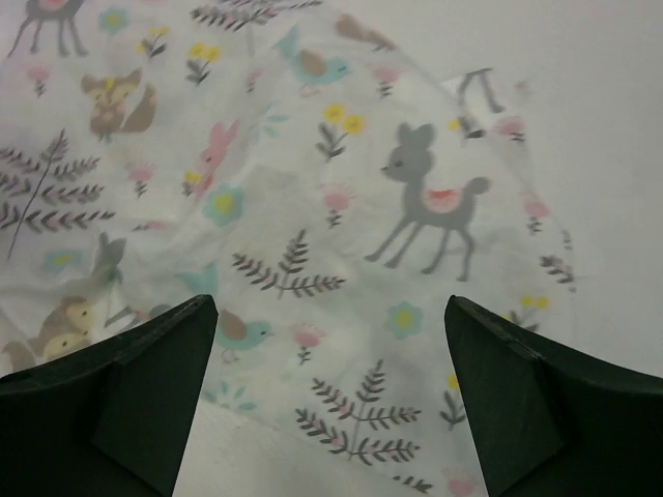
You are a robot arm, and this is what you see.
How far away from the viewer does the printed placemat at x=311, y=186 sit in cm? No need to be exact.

31 centimeters

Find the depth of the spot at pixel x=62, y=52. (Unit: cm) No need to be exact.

35 centimeters

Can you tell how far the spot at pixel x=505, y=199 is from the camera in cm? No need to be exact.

31 centimeters

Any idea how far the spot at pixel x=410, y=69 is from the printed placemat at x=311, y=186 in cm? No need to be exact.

12 centimeters

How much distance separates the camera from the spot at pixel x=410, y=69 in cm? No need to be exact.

32 centimeters

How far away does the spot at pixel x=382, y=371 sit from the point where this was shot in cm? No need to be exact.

29 centimeters

